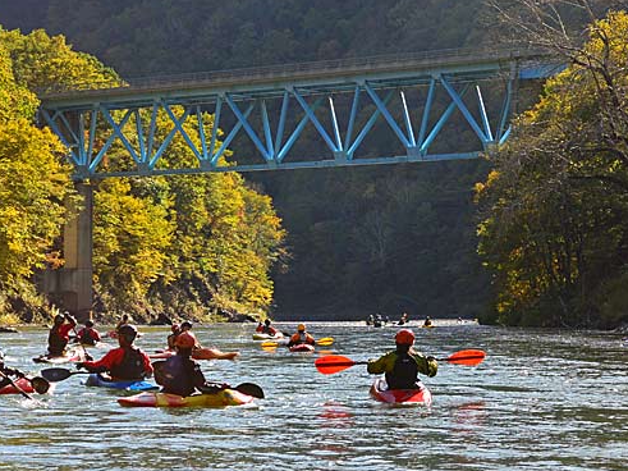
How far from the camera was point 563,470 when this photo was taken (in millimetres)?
13805

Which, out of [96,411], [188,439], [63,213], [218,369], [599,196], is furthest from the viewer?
[63,213]

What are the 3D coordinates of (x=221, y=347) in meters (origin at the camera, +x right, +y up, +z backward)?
(-2.83, -3.44, -41.56)

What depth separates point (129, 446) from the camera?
52.0 feet

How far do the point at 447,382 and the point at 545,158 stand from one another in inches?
893

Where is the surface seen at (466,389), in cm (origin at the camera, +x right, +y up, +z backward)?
(264, -267, -2340)

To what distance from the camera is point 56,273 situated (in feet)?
245

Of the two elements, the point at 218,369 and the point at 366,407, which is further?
the point at 218,369

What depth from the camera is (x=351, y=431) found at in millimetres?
17256

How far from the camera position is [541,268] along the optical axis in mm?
56433

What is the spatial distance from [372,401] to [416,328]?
135 ft

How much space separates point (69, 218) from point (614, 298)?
1375 inches

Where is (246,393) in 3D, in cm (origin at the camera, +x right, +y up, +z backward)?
(-104, -242, -2067)

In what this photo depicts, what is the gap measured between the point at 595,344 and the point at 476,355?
1246 cm

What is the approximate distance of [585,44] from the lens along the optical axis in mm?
44370

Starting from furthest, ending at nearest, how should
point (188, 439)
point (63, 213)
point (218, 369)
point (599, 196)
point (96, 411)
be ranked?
1. point (63, 213)
2. point (599, 196)
3. point (218, 369)
4. point (96, 411)
5. point (188, 439)

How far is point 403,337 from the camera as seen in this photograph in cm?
2042

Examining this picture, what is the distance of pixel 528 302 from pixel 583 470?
4491cm

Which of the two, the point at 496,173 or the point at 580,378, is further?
the point at 496,173

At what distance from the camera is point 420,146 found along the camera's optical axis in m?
63.0

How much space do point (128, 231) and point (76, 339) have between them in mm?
42905

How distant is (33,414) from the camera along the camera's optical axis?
19484 mm

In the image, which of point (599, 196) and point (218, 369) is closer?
point (218, 369)
